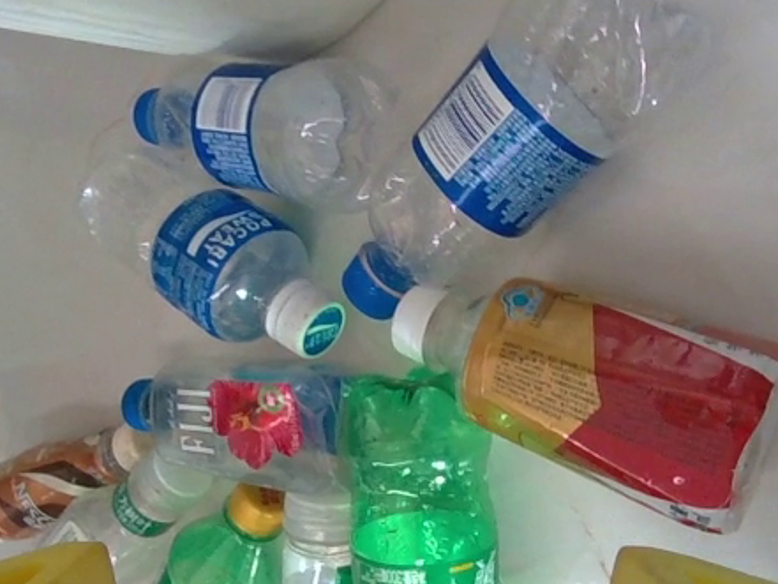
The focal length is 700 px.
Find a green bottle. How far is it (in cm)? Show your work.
Pixel: (424, 528)
Endpoints: (354, 569), (496, 559)
Apparent size = √((496 - 354)² + (569 - 559)²) = 142 px
True size ≈ 5.6 cm
Depth = focal length × true size / apparent size = 700 × 5.6 / 142 = 27.6 cm
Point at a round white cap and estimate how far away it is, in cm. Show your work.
Pixel: (420, 302)
Endpoints: (403, 353), (426, 288)
Apparent size = √((426 - 403)² + (353 - 288)²) = 69 px
True size ≈ 2.7 cm
Depth = focal length × true size / apparent size = 700 × 2.7 / 69 = 27.4 cm
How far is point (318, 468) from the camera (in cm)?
29.4
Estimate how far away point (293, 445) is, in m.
0.305
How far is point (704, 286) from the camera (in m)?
0.240
